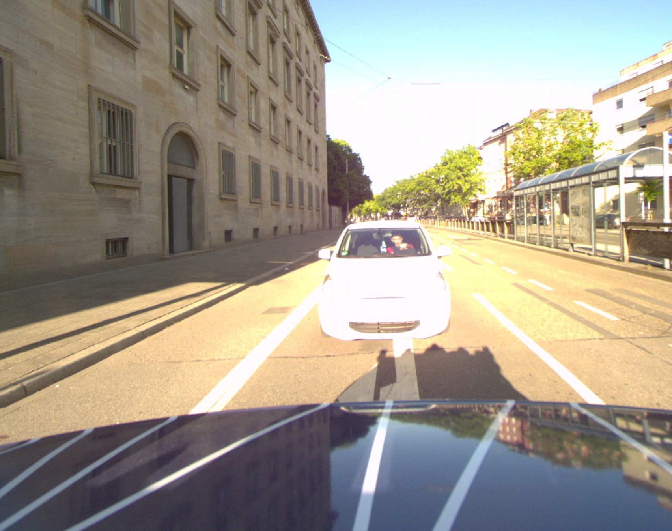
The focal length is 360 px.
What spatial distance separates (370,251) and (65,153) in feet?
25.2

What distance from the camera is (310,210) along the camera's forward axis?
32.9m

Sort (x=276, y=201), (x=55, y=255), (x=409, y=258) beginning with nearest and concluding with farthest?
(x=409, y=258) → (x=55, y=255) → (x=276, y=201)

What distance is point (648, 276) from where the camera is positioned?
23.4ft

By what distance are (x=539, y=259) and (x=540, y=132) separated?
33.1 metres

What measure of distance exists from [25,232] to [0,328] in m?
2.96

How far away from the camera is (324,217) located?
4071cm

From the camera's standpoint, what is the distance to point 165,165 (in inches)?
491

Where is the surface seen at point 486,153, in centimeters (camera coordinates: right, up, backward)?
(2906, 2146, -6366)

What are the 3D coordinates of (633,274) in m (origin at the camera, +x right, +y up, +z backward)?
(6.91, -0.25, -7.45)

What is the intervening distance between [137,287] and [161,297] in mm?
1408

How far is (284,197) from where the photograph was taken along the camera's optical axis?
25354mm

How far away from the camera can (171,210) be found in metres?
13.5

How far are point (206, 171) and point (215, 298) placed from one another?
8752 mm

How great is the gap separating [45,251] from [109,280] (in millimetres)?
1511

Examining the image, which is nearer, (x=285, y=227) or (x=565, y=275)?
(x=565, y=275)

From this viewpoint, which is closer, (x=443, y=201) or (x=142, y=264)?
(x=142, y=264)

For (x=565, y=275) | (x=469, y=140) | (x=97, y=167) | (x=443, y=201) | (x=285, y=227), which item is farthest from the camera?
(x=443, y=201)

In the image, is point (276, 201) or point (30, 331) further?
point (276, 201)

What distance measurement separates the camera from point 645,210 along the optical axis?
31860 millimetres

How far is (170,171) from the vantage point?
1324 cm

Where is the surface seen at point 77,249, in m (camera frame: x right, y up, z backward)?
(-5.98, 0.47, -9.57)

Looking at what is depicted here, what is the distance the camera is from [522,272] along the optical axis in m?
9.20
